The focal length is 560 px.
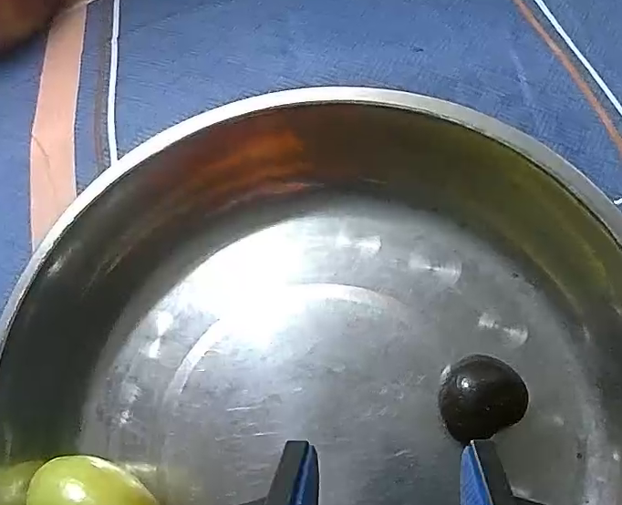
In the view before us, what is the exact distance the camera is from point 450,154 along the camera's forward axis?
0.584 feet

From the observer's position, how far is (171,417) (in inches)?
7.38

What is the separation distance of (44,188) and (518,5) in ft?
0.758

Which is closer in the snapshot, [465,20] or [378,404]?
[378,404]

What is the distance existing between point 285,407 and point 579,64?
0.596ft

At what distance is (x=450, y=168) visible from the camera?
180mm

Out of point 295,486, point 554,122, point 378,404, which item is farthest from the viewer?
point 554,122

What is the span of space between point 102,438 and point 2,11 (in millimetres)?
244

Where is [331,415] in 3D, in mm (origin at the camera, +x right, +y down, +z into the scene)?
(6, 53, 177)

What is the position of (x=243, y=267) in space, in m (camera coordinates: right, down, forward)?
(-0.024, 0.005, 0.203)

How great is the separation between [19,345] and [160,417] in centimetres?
5.9

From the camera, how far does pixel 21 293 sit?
183mm

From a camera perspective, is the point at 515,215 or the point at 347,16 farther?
the point at 347,16

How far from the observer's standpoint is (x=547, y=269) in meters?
0.169

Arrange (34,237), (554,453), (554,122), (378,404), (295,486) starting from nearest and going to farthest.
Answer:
(295,486)
(554,453)
(378,404)
(554,122)
(34,237)

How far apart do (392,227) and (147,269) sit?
0.301 feet

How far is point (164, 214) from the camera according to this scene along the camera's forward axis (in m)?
0.202

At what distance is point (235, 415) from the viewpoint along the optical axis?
0.601ft

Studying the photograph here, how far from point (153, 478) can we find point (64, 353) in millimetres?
56

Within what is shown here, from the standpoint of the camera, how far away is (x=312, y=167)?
19.8cm

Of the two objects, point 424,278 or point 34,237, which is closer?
point 424,278

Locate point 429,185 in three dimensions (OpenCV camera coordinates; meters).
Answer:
(0.040, -0.023, 0.187)

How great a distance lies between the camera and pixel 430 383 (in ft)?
0.570
